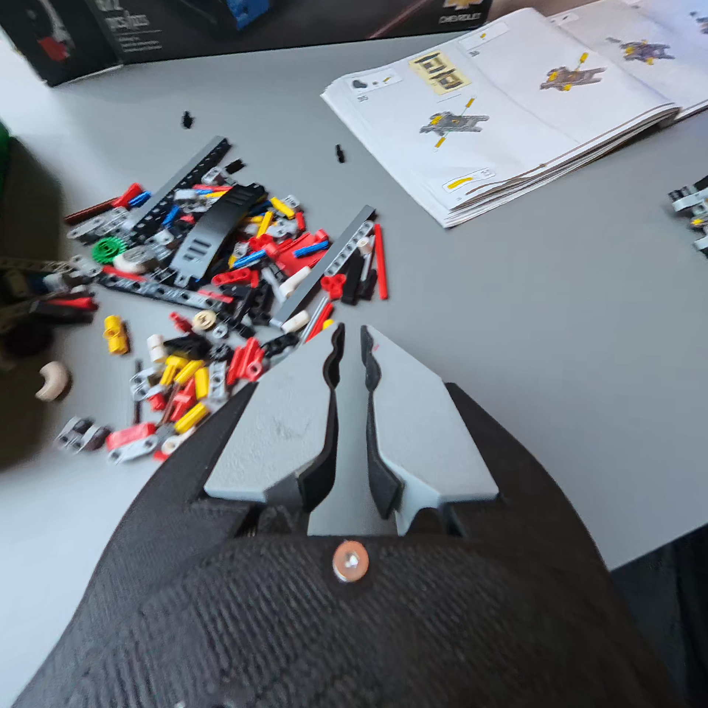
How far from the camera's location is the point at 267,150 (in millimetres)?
249

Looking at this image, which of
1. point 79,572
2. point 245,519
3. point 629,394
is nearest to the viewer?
point 245,519

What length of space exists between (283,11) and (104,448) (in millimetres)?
401

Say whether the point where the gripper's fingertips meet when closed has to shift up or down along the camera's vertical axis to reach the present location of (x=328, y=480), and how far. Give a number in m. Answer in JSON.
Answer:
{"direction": "down", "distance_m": 0.047}

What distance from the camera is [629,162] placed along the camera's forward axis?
25.6 centimetres

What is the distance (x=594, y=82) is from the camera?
0.28 metres

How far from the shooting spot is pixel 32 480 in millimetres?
153

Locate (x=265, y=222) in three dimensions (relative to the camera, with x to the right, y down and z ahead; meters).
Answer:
(-0.063, -0.092, 0.209)

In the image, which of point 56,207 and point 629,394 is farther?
point 56,207

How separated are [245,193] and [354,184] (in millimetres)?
84

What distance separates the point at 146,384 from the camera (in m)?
0.16

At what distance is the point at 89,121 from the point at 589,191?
1.391 ft

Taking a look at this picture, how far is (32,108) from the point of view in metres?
0.26

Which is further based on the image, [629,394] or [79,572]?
[629,394]

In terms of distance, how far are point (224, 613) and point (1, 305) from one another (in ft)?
0.82

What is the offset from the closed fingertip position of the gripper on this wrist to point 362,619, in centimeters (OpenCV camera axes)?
(0.1, 5.4, -10.9)

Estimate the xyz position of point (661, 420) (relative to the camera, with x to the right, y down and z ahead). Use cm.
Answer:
(18.0, 3.9, 17.4)

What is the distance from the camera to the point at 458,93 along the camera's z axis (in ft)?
0.93

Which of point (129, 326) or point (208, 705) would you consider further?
point (129, 326)

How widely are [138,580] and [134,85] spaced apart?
0.40 metres

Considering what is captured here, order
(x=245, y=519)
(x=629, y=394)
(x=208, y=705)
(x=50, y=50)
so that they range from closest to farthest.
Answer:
(x=208, y=705), (x=245, y=519), (x=629, y=394), (x=50, y=50)

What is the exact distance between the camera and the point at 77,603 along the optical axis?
0.14m

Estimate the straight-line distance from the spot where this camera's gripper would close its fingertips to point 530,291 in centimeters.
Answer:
13.6

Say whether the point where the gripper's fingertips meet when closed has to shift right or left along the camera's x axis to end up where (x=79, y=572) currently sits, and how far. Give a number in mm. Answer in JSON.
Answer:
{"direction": "left", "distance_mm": 129}

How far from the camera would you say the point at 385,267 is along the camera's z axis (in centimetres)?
20.8

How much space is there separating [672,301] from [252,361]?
28.3 cm

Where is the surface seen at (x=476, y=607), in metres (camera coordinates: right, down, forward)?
(0.018, 0.038, 0.045)
